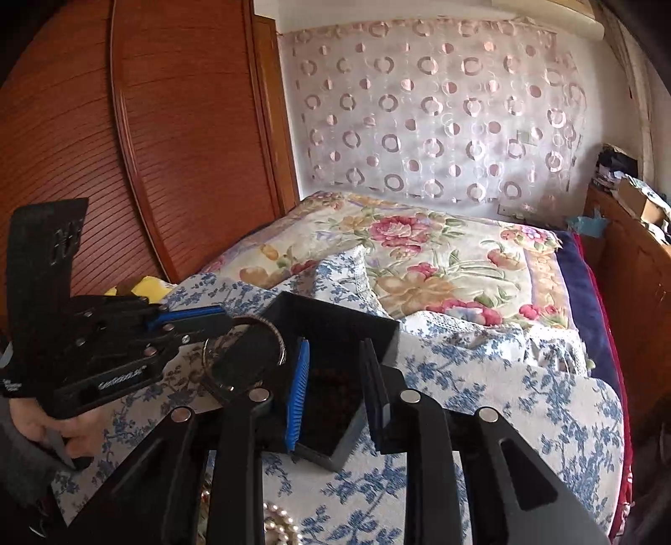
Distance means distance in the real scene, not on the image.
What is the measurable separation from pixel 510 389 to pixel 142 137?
3.595ft

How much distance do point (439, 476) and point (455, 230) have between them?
1.15m

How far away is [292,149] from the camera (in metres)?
2.11

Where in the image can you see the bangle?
[278, 336]

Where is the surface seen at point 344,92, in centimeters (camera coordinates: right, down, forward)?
(7.9, -148.0, 161.1)

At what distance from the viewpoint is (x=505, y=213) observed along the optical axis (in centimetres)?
160.1

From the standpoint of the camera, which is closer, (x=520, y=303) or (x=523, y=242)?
(x=520, y=303)

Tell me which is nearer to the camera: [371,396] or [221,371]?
[371,396]

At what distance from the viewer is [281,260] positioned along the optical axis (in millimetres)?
928

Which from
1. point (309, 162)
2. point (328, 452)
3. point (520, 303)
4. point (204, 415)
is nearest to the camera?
point (204, 415)

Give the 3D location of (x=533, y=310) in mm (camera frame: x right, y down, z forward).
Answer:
(603, 82, 609)

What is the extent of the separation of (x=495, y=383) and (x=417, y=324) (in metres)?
0.40

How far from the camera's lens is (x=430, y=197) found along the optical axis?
1.84 metres

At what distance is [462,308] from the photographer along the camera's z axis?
2.095ft

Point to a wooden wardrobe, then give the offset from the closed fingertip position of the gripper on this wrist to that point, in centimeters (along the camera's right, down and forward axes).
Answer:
[147, 147], offset (-64.7, -50.5, 49.6)

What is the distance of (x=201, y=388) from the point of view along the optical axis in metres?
0.24

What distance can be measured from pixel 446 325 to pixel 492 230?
2.256 feet

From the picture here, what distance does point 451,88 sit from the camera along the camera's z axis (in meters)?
1.26

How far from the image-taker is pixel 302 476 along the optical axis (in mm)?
163
